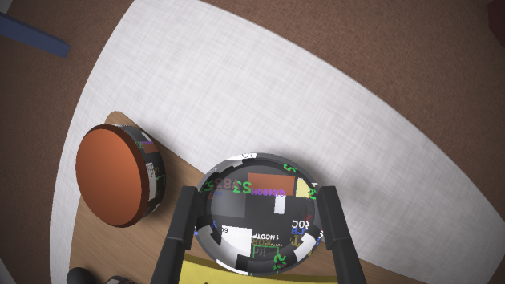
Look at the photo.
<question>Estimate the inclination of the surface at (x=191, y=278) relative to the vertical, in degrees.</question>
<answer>90</answer>
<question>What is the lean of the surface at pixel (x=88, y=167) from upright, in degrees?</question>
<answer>90</answer>
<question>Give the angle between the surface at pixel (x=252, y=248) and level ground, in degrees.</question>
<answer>1</answer>
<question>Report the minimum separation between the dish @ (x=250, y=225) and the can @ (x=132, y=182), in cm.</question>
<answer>3.0</answer>
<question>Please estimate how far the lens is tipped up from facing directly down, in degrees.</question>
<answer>5</answer>
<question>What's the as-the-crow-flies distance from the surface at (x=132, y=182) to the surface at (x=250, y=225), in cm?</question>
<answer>9.4</answer>
